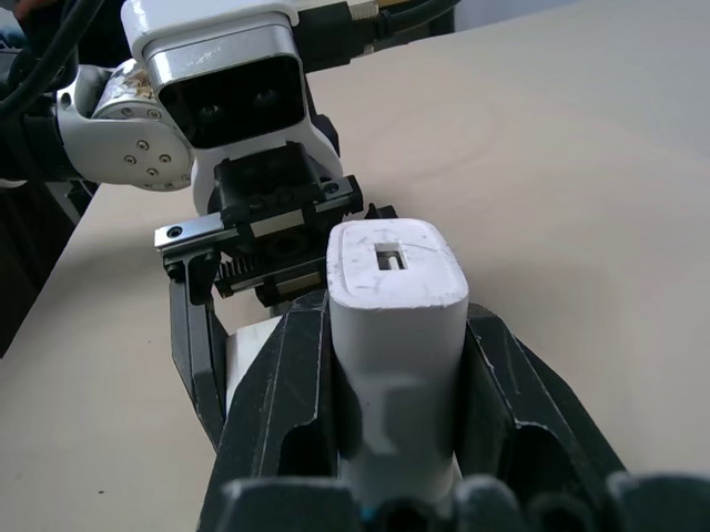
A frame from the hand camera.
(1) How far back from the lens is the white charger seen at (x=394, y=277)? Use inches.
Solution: Approximately 2.8 inches
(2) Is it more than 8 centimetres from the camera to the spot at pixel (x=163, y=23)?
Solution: Yes
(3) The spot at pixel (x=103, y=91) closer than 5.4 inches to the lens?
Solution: No
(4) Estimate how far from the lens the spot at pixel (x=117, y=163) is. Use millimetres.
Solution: Approximately 239 millimetres
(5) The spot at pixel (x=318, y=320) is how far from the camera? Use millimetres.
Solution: Approximately 77 millimetres
